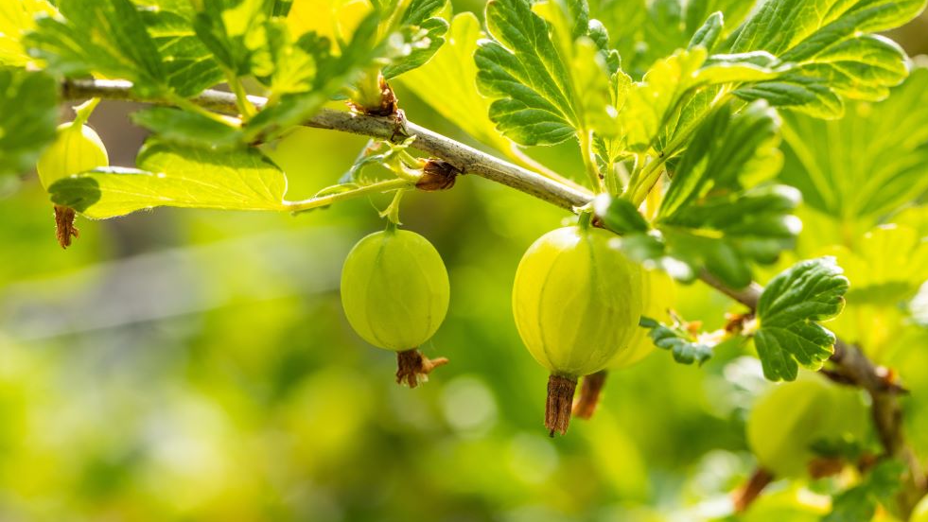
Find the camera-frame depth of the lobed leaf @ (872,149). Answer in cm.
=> 25 cm from the camera.
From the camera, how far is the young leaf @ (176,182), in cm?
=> It's 19 cm away.
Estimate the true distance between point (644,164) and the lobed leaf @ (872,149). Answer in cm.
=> roughly 6 cm
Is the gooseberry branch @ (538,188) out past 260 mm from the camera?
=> No
